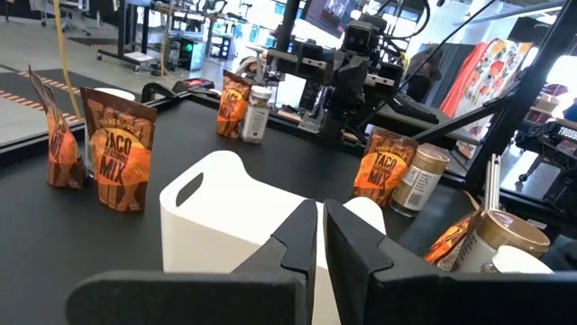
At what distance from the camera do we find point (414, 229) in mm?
468

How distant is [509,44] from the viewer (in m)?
3.447

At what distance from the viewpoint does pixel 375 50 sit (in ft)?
1.892

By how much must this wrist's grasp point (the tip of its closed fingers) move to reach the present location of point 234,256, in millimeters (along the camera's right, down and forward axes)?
(-55, 54, 122)

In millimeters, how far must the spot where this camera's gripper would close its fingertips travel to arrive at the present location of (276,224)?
253

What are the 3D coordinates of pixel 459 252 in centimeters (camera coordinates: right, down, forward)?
(18.7, 9.6, 32.2)

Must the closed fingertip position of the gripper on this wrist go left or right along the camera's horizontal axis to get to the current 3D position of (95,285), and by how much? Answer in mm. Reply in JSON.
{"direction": "left", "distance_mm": 34}

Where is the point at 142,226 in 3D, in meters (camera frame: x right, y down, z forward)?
(-0.160, 0.066, 0.314)

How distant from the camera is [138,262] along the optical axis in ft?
0.893

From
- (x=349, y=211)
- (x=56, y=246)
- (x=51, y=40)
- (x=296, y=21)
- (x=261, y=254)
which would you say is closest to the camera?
(x=261, y=254)

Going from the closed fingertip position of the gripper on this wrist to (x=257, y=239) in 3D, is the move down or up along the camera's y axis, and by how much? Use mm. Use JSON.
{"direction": "down", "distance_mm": 39}

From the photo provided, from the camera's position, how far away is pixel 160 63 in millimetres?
4334

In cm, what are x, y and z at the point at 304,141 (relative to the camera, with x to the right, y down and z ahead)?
(3.2, -5.7, 69.2)

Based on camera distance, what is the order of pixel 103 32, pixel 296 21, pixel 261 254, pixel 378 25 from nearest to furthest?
pixel 261 254 < pixel 378 25 < pixel 296 21 < pixel 103 32

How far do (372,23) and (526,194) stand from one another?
1.978 feet

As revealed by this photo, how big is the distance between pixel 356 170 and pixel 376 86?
17.7cm

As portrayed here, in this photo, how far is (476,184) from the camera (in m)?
0.682

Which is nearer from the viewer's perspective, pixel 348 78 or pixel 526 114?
pixel 348 78

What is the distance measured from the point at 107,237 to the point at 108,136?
10.2cm

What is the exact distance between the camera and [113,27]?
16.434ft

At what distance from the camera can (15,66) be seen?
297.9cm

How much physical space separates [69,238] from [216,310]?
315 mm

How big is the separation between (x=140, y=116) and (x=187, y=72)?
461.6 centimetres

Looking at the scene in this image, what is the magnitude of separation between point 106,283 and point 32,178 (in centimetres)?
40.6

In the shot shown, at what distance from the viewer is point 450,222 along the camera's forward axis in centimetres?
52.5

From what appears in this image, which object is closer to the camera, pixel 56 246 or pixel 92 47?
pixel 56 246

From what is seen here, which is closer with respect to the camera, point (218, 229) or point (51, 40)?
point (218, 229)
